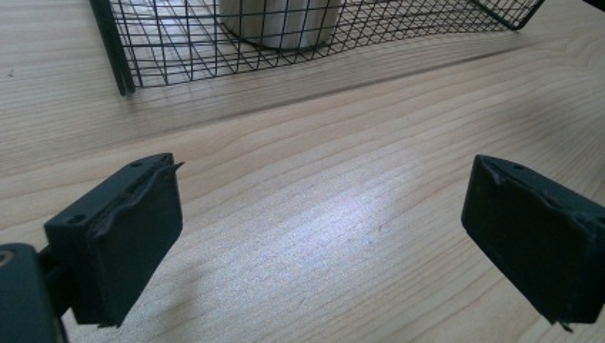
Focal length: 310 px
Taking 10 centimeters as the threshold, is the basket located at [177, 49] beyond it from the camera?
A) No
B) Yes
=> B
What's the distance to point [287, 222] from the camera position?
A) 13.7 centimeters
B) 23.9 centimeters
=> A
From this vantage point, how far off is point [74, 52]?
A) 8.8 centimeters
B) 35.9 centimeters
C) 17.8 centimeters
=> C
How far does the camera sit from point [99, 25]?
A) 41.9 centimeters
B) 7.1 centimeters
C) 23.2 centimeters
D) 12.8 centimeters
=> D
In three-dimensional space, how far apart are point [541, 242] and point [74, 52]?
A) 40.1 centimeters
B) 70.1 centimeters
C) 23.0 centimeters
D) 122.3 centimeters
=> C
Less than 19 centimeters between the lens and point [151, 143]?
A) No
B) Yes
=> B
